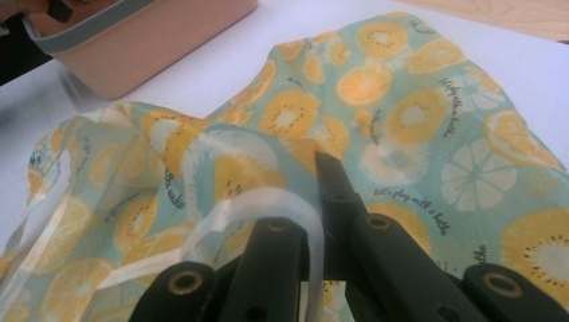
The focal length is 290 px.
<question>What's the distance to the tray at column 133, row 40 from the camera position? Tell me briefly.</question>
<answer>318 mm.</answer>
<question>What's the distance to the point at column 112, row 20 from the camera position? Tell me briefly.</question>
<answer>294 mm.</answer>
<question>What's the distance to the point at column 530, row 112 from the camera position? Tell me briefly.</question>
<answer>218 mm.</answer>
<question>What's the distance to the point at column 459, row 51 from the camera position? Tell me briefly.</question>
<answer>229 mm.</answer>
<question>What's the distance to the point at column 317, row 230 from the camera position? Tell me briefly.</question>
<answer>79 mm.</answer>
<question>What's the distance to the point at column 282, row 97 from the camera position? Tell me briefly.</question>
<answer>260 mm.</answer>
